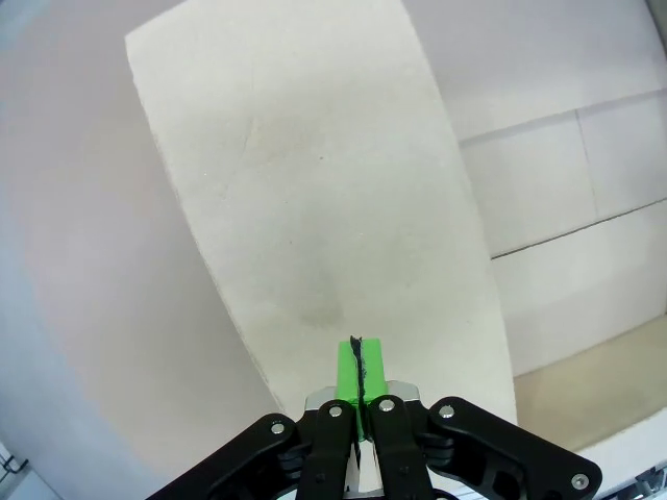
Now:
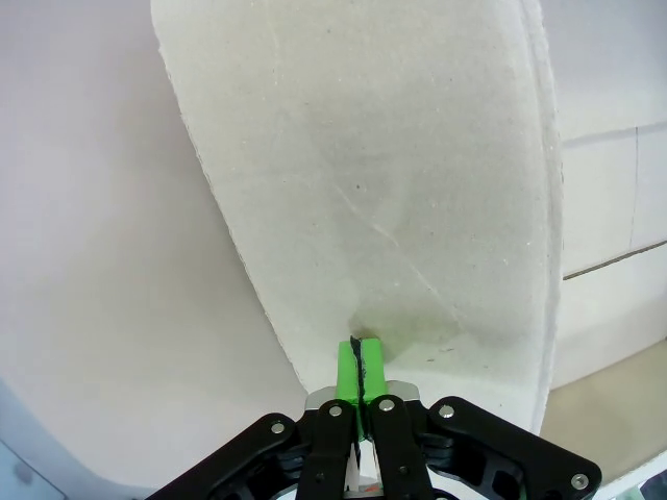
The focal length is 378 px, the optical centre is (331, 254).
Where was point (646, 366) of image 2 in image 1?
[647, 337]
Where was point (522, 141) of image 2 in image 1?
[421, 102]
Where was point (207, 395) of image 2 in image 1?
[248, 367]
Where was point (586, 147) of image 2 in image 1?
[531, 133]
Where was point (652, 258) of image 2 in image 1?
[624, 226]
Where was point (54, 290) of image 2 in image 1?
[128, 274]
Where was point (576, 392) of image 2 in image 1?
[578, 363]
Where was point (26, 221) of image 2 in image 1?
[111, 217]
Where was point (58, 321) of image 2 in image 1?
[127, 303]
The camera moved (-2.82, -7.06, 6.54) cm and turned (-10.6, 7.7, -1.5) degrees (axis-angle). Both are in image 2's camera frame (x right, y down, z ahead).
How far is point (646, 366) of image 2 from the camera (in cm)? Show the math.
In image 1: (647, 337)
Lens distortion: too large to triangulate
Depth by eye ≈ 25.3 cm
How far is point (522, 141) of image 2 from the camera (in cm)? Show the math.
In image 1: (421, 102)
Lens distortion: too large to triangulate
Depth by eye ≈ 9.0 cm
